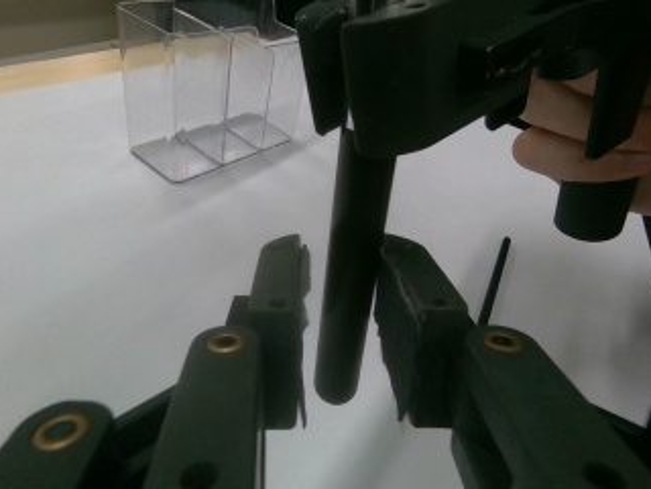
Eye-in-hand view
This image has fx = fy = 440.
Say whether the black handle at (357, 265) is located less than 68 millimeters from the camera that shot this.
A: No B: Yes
A: No
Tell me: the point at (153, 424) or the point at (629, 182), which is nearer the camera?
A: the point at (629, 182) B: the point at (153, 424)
B: the point at (153, 424)
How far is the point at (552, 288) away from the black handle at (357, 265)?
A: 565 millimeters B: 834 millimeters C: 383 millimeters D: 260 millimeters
D: 260 millimeters
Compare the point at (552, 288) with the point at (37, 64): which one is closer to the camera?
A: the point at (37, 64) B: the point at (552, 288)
B: the point at (552, 288)
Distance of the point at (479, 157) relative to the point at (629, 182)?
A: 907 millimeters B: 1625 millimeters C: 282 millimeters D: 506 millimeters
C: 282 millimeters
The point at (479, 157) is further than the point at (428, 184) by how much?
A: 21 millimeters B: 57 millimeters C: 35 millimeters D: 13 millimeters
B: 57 millimeters
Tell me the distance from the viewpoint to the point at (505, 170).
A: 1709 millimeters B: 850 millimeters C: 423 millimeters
C: 423 millimeters
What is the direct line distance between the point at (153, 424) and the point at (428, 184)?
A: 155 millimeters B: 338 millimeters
B: 338 millimeters
